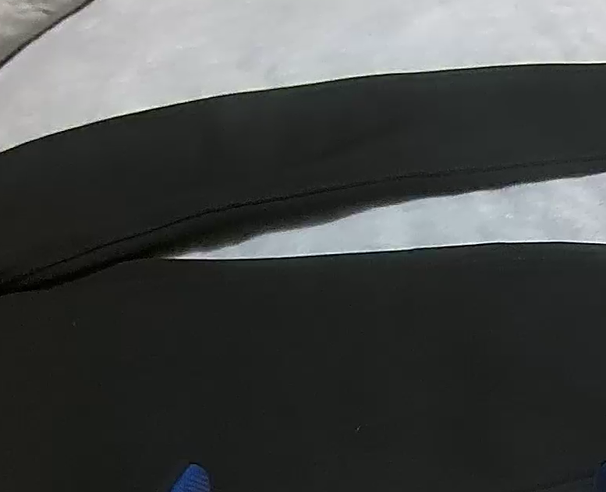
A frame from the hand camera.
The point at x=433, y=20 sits 45.1 centimetres from the camera.
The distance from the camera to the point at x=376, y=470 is 20.4 centimetres.
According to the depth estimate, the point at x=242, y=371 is 24.3 centimetres from the camera.
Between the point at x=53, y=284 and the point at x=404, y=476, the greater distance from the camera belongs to the point at x=53, y=284.
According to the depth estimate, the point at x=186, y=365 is 25.0 centimetres from the camera.
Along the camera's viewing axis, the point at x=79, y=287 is 29.7 centimetres out.
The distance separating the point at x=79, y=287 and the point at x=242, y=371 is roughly 13.8 centimetres.
